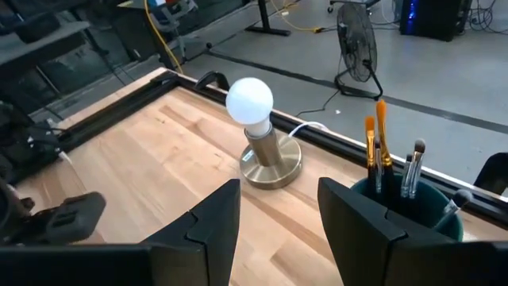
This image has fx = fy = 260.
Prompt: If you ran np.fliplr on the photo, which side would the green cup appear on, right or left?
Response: left

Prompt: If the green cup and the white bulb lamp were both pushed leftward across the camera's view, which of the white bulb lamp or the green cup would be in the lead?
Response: the white bulb lamp

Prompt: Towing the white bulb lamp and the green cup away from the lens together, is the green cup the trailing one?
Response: yes

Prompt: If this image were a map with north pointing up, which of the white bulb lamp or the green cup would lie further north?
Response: the white bulb lamp

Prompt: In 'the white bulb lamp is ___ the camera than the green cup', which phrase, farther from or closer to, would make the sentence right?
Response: farther from

